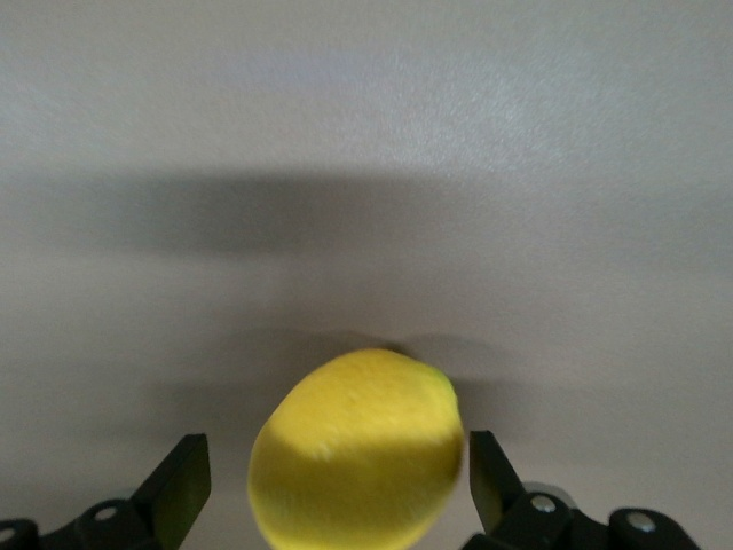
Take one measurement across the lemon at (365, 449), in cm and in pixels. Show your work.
True span ≈ 6.3 cm
Endpoints: (252, 449), (462, 449)
Span in the image = 462 − 252 = 210 px
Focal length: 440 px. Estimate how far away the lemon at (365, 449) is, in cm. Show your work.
Distance = focal length × true span ÷ span in the image = 440 × 6.3 ÷ 210 = 13.2 cm
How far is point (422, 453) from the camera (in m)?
0.126
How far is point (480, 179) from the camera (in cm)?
14.2
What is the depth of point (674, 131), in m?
0.137
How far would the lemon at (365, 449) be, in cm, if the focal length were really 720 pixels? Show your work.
Distance = focal length × true span ÷ span in the image = 720 × 6.3 ÷ 210 = 21.6 cm
